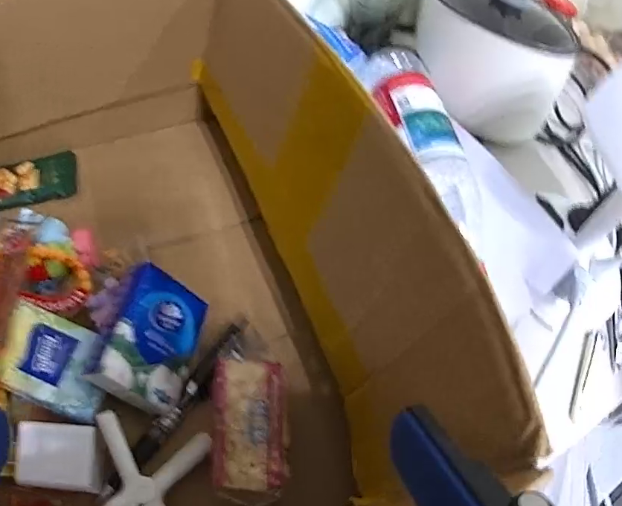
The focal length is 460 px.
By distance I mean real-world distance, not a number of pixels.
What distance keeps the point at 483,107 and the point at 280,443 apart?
0.35 meters

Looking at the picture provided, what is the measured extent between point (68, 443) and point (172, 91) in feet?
0.89

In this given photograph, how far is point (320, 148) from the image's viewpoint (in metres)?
0.21

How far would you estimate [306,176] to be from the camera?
0.23 m

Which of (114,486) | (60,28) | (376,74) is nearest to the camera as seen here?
(114,486)

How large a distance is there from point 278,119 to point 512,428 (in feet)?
0.63

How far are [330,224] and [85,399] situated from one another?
0.16 m

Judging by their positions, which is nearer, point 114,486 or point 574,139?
point 114,486

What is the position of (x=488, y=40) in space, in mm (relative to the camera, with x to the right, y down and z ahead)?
(162, -179, 344)

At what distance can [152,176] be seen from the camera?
0.34 m

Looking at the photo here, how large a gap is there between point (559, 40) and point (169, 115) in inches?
14.66

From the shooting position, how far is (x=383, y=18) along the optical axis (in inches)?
17.99

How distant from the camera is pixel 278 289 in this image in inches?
11.92

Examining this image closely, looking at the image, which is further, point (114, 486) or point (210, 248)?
point (210, 248)

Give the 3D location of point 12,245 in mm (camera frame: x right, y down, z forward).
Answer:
(-175, -6, 228)

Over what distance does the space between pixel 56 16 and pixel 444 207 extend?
265 mm

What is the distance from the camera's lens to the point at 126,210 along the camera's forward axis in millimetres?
314

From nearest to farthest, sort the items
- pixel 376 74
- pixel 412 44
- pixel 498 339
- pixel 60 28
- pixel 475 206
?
1. pixel 498 339
2. pixel 60 28
3. pixel 475 206
4. pixel 376 74
5. pixel 412 44

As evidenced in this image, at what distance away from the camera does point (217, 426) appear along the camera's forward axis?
209 mm

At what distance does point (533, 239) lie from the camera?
32.6 cm

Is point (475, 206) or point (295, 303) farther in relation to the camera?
point (475, 206)

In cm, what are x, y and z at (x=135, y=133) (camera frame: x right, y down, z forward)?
(-14.4, -10.3, 35.5)

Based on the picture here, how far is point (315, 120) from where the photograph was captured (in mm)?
213
